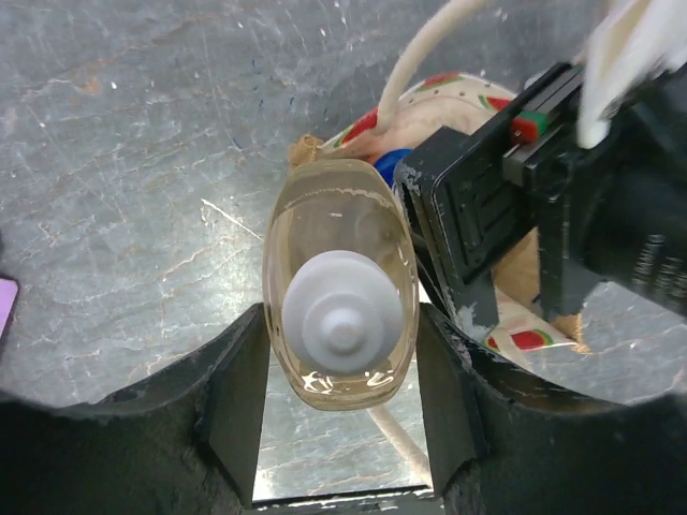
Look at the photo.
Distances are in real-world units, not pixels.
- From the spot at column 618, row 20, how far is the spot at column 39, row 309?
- 482 millimetres
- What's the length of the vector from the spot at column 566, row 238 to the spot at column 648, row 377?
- 462 millimetres
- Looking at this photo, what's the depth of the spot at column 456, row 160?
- 107 millimetres
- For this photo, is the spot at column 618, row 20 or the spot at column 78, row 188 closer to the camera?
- the spot at column 618, row 20
